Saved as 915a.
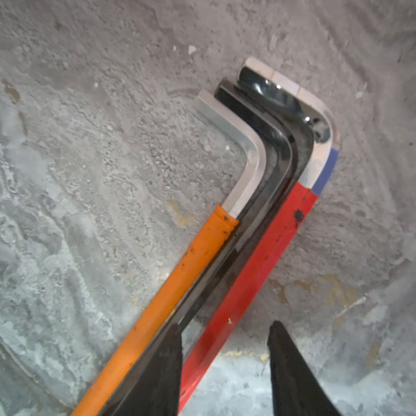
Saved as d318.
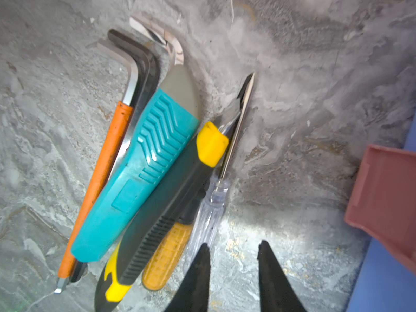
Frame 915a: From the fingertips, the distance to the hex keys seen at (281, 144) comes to 7.8 cm.
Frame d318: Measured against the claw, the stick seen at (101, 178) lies left.
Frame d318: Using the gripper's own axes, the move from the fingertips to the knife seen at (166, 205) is 3.8 cm left, 1.2 cm up and 2.1 cm forward.
